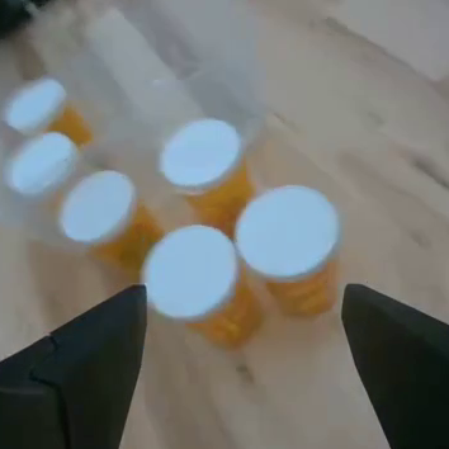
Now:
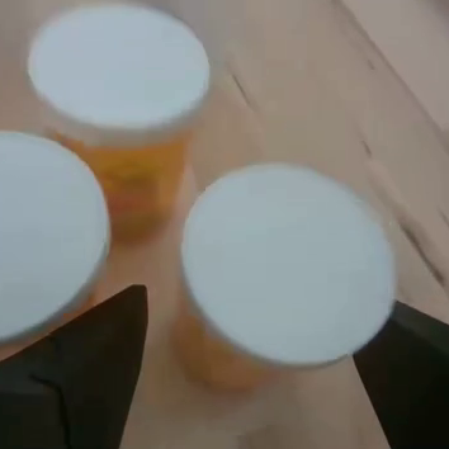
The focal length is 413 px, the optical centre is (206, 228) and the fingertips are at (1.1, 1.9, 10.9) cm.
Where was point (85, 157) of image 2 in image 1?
[199, 201]
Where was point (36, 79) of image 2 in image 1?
[166, 172]
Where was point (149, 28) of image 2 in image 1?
[207, 131]
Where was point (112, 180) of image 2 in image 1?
[218, 206]
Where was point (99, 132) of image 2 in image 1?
[200, 187]
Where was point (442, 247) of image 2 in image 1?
[448, 167]
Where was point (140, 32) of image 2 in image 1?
[204, 135]
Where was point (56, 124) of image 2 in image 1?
[181, 191]
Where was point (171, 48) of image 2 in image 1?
[220, 136]
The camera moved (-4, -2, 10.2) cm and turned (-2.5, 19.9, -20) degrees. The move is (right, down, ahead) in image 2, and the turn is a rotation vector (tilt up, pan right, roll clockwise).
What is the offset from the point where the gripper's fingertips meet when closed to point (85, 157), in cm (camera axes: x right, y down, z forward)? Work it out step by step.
In image 1: (199, 201)
Lens distortion: small
Without the rotation = (199, 201) rotated by (2.5, -19.9, 20) degrees = (65, 154)
Parallax in x = 65 - 85 = -20 px
Pixels from centre = 65 - 206 = -141 px
Depth = (focal length * move right - pixels from centre * move ahead) / parallax = (413 * (-4) - (-141) * 10.2) / (-20) = (-1652 - (-1438.2)) / (-20) = -213.8 / (-20) = 10.7 cm
Right of the camera = (x - centre x) * depth / focal length = (85 - 206) * 10.7 / 413 = -3.1 cm
Down from the camera = (y - centre y) * depth / focal length = (157 - 228) * 10.7 / 413 = -1.8 cm
Offset = (right, down, depth) - fingertips = (-3.1, -1.8, 10.7) - (1.1, 1.9, 10.9) = (-4.2, -3.7, -0.2) cm
Is that point where the fingertips would close? no
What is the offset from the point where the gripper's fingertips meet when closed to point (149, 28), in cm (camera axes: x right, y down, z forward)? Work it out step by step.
In image 1: (207, 131)
Lens distortion: small
Without the rotation = (207, 131) rotated by (2.5, -19.9, 20) degrees = (100, 88)
Parallax in y = 88 - 28 = 60 px
Pixels from centre = 88 - 228 = -140 px
Depth = (focal length * move down - pixels from centre * move ahead) / parallax = (413 * (-2) - (-140) * 10.2) / 60 = (-826 - (-1428)) / 60 = 602 / 60 = 10.0 cm
Right of the camera = (x - centre x) * depth / focal length = (149 - 206) * 10.0 / 413 = -1.4 cm
Down from the camera = (y - centre y) * depth / focal length = (28 - 228) * 10.0 / 413 = -4.8 cm
Offset = (right, down, depth) - fingertips = (-1.4, -4.8, 10.0) - (1.1, 1.9, 10.9) = (-2.5, -6.7, -0.9) cm
Is that point where the fingertips would close? no
